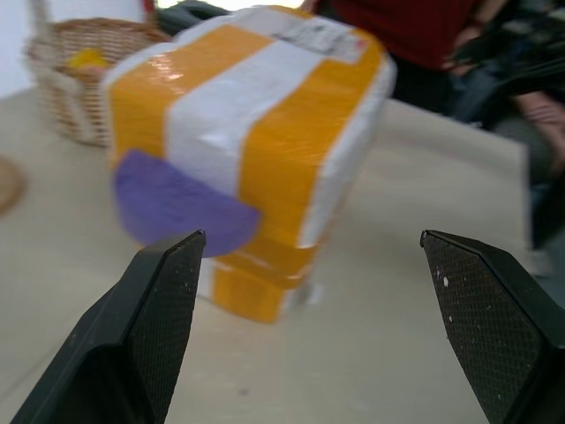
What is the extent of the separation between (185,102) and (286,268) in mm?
133

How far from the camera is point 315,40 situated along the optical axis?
31.7cm

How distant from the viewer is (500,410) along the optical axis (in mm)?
67

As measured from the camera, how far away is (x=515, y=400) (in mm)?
63

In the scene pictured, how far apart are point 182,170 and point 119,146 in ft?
0.168

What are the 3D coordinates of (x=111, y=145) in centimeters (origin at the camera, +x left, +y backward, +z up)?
(11.9, -24.2, 4.8)

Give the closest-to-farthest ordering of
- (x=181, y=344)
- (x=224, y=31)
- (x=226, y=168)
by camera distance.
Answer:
(x=181, y=344), (x=226, y=168), (x=224, y=31)

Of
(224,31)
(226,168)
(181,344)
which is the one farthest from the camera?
(224,31)

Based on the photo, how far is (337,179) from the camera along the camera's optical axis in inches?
8.45

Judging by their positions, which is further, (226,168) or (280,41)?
(280,41)

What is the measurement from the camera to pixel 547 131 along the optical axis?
0.983m

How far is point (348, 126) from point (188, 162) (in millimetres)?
104

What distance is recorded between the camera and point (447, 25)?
0.869 m

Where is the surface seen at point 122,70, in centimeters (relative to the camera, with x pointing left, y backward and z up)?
(10.4, -22.4, 9.3)

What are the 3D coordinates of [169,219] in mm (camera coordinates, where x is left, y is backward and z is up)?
(70, -215, -4)

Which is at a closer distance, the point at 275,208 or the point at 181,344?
the point at 181,344

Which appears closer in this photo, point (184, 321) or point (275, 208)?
point (184, 321)

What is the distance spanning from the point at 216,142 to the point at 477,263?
0.161m

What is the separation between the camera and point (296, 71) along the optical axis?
0.264m

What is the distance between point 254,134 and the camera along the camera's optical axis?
0.201m

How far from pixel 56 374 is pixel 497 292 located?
0.080 metres

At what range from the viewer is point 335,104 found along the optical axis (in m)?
0.237

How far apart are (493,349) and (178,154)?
0.196 meters
